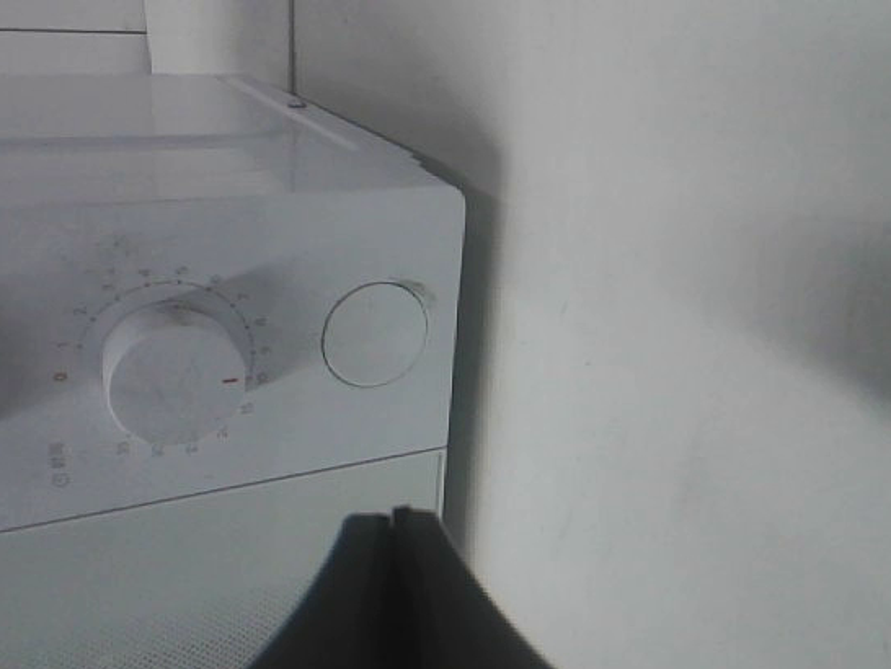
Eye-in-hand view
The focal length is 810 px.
Give me the width of the button at [374, 335], please.
=> 1.4 in
What's the depth to the button at [374, 335]?
=> 10.0 in
